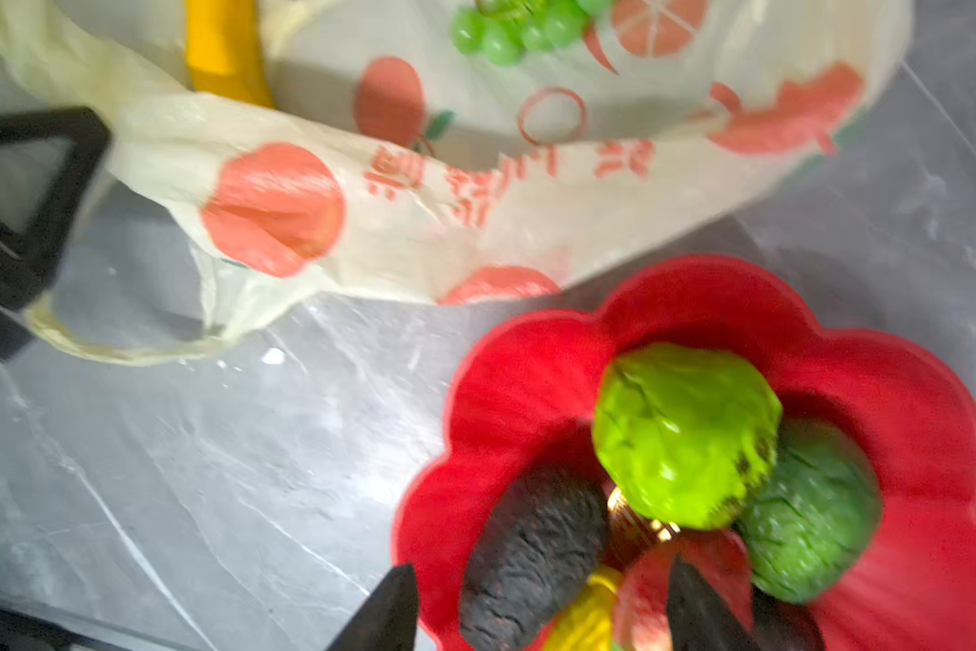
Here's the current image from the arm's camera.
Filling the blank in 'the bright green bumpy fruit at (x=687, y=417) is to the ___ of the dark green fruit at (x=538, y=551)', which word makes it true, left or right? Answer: Right
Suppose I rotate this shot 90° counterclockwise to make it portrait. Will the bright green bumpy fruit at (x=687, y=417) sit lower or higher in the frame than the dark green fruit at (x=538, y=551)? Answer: Higher
